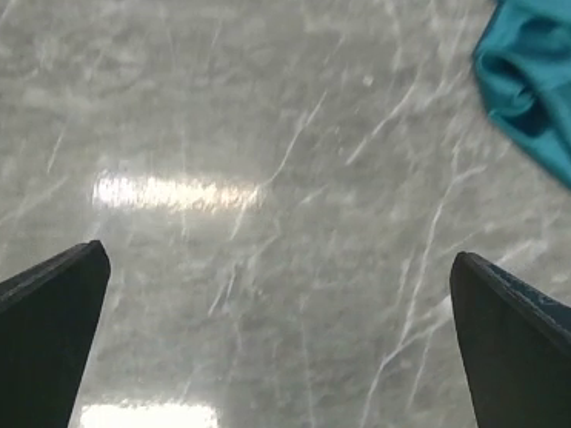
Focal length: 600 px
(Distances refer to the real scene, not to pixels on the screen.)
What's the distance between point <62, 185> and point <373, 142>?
Somewhere around 0.230 meters.
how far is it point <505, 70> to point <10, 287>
approx 0.417 meters
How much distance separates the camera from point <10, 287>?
It's roughly 0.112 meters from the lens.
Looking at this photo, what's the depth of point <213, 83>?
Looks like 0.447 meters.
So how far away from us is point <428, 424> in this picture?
About 0.448 meters.
